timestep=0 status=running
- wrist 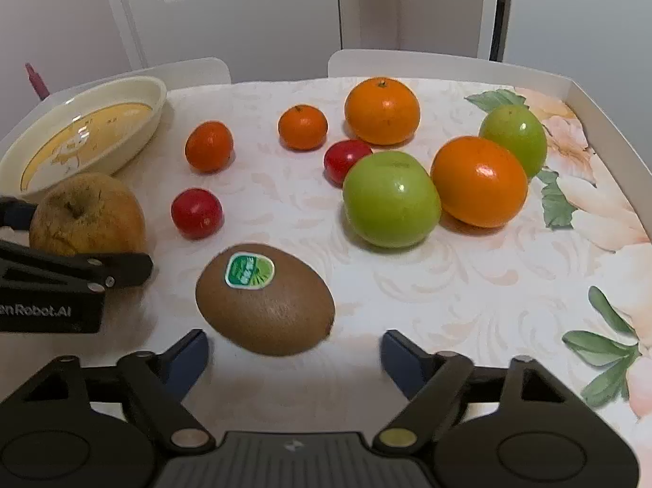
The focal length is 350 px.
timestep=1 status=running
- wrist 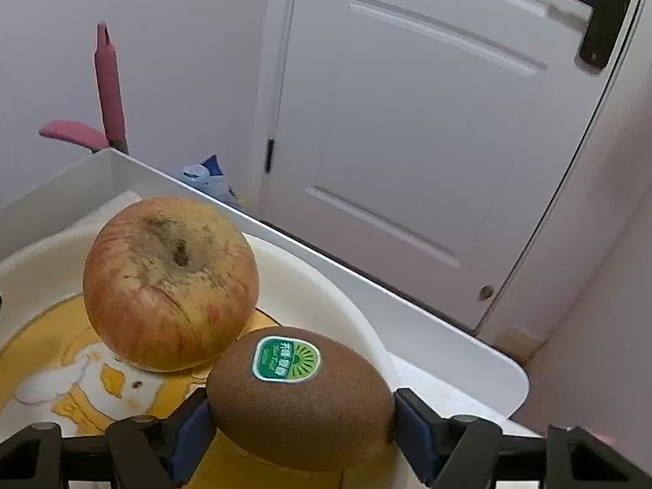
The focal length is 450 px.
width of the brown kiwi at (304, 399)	56 mm
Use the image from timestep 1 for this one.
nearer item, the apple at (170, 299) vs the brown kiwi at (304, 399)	the brown kiwi
